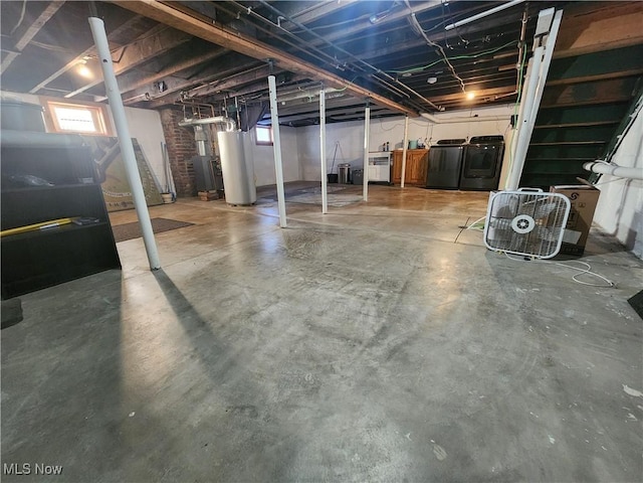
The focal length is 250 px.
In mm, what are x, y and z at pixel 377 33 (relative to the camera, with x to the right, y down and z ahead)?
(665, -2474, 3035)

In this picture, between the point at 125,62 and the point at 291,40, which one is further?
the point at 125,62

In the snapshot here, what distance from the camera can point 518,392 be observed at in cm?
111

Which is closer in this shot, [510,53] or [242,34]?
[242,34]

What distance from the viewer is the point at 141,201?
232cm

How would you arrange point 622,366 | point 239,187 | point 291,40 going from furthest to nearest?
point 239,187 → point 291,40 → point 622,366

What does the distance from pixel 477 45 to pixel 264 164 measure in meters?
7.94

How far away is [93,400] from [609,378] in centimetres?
233

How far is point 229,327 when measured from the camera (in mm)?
1610

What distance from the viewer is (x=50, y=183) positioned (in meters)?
2.29

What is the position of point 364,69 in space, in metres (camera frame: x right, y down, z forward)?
(0.68, -2.73, 4.06)

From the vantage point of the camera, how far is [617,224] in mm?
3039

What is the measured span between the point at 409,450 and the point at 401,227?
314cm

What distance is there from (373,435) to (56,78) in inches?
285

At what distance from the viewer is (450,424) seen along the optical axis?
99 centimetres

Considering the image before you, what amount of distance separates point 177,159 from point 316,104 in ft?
13.3

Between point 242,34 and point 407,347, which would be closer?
point 407,347

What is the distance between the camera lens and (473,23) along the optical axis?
8.88ft

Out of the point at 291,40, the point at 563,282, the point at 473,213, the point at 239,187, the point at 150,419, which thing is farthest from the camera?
the point at 239,187

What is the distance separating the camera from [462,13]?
2570 millimetres

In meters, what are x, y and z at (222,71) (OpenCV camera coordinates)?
(-1.54, -2.64, 3.97)

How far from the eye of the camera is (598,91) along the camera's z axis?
9.66 feet

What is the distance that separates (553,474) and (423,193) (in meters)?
6.91
